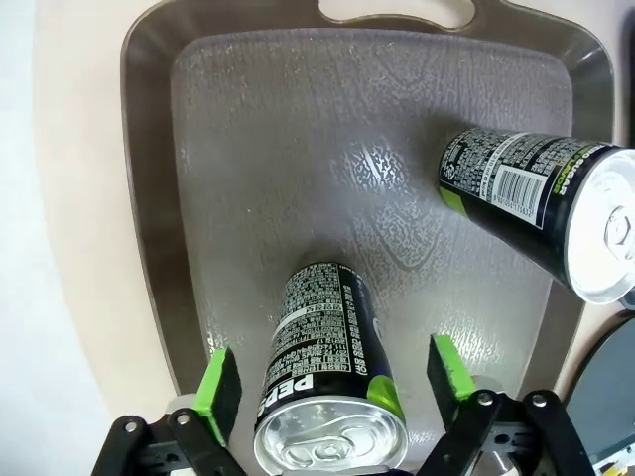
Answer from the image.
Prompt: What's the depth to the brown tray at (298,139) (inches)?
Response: Approximately 7.3 inches.

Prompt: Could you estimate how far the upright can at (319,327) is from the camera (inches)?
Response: 5.4 inches.

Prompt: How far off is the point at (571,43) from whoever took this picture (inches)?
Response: It's 6.1 inches away.

